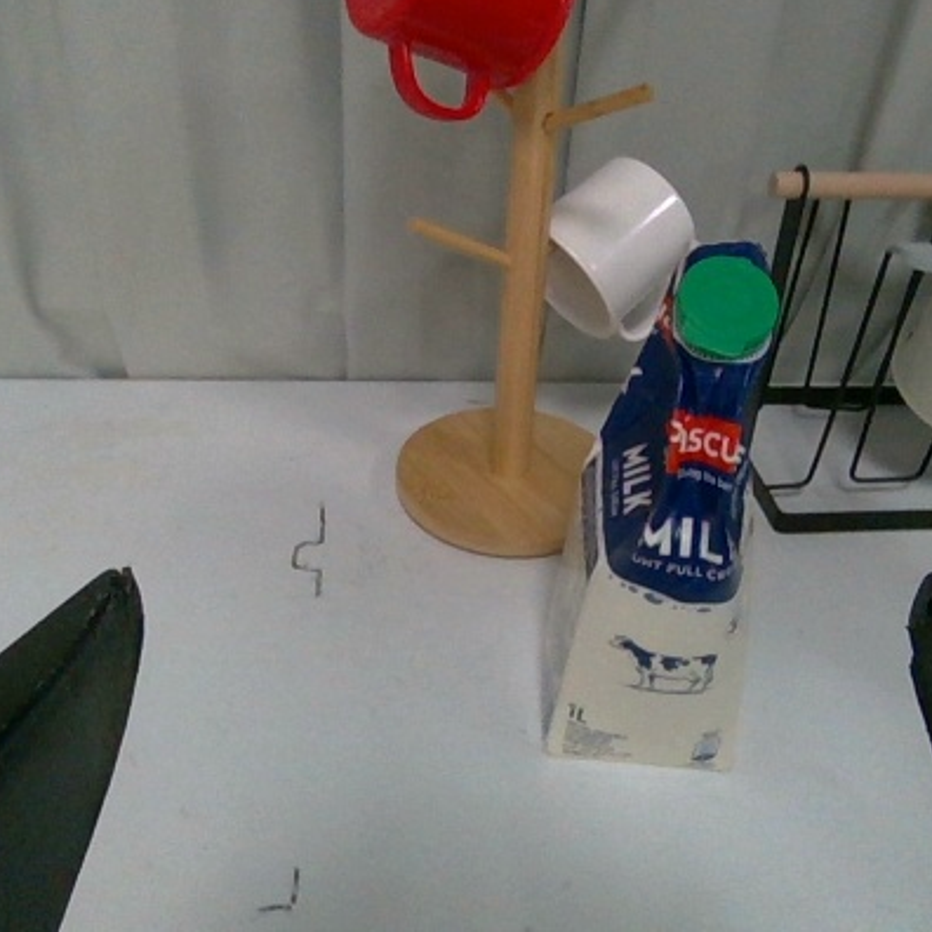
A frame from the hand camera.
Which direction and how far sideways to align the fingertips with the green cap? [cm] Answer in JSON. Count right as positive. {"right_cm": 7.9}
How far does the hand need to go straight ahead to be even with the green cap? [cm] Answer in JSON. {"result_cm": 17.3}
